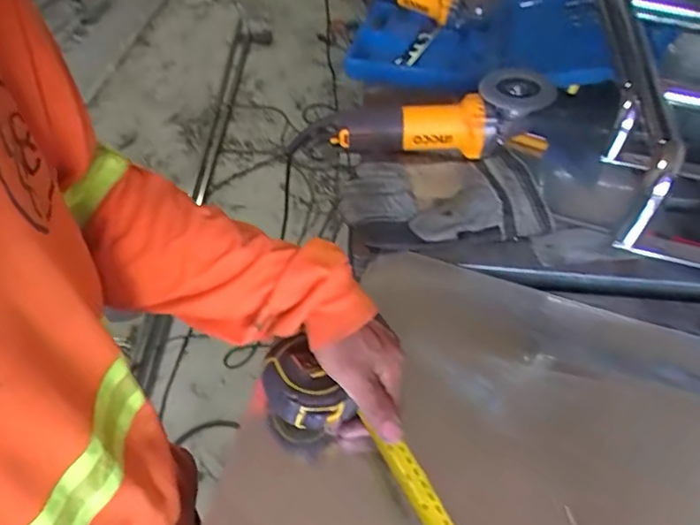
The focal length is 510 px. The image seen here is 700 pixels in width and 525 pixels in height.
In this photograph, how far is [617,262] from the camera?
619 mm

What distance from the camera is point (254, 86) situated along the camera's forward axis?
233.4 cm

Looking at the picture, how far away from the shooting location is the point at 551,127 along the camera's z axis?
80.3cm

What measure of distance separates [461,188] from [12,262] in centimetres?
53.0

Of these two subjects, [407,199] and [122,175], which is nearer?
[122,175]

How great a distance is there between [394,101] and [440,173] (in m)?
0.133

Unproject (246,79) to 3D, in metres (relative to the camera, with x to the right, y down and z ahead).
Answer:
(-0.473, -0.835, 2.332)

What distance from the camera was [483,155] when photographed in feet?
2.284

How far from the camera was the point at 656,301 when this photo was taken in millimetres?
573

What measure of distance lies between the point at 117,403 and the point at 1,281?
141 mm

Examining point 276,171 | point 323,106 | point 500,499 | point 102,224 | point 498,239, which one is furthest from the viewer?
point 323,106

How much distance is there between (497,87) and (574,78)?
22.2 cm

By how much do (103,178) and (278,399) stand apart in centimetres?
21.1

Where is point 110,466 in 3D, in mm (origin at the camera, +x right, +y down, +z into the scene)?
(-139, 118, 297)

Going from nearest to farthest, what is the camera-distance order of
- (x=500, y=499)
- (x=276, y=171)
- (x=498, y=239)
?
(x=500, y=499), (x=498, y=239), (x=276, y=171)

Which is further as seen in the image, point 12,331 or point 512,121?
point 512,121

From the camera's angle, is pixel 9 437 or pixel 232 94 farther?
pixel 232 94

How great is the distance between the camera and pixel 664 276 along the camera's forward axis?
23.68 inches

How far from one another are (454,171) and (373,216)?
0.473 feet

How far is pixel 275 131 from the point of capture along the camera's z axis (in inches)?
86.15

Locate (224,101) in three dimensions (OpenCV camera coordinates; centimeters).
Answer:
(-55.3, -70.9, 225.0)

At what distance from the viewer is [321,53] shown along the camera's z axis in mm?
2609

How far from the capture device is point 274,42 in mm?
2489
